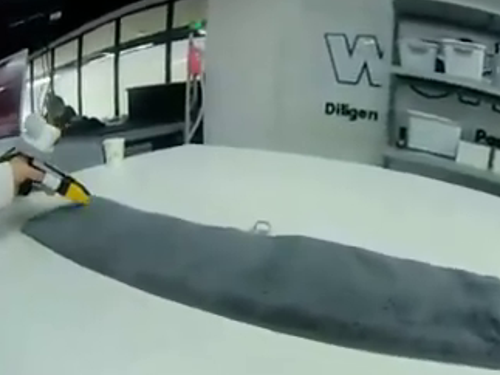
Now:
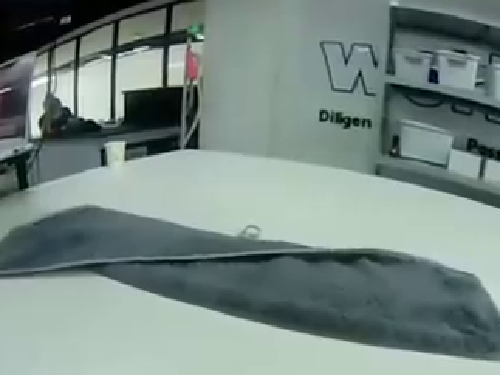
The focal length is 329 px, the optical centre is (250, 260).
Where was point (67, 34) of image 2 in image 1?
[68, 34]
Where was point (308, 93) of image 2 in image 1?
[313, 86]
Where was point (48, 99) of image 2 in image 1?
[50, 98]
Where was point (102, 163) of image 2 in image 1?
[103, 160]
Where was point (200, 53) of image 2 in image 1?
[202, 48]
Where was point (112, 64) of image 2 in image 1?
[114, 62]
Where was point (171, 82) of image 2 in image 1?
[174, 78]
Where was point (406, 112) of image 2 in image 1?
[412, 103]
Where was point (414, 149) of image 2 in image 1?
[421, 141]
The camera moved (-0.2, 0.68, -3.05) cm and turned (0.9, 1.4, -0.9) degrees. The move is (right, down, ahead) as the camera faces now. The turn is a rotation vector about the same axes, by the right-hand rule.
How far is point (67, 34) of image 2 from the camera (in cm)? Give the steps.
In image 1: (68, 34)
Lens distortion: too large to triangulate
Depth ≈ 390.4 cm
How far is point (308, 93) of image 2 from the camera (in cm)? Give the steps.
In image 1: (313, 86)
Lens distortion: too large to triangulate
Depth ≈ 260.9 cm
